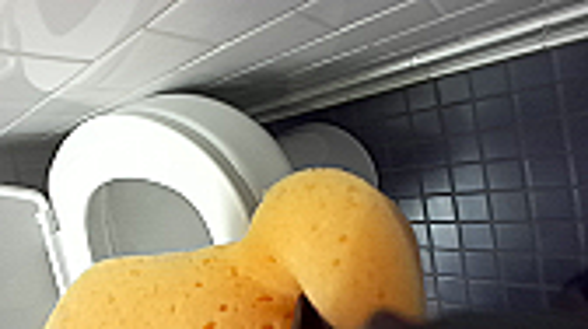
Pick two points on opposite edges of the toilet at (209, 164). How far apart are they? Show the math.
Real size ≈ 50.8 cm
Edge pixels: (54, 203), (342, 131)
Size in the image = √((342 − 54)² + (203 − 131)²) = 297 px
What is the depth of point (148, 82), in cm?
36.4
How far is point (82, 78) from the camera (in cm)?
31.1
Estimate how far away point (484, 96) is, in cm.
50.3
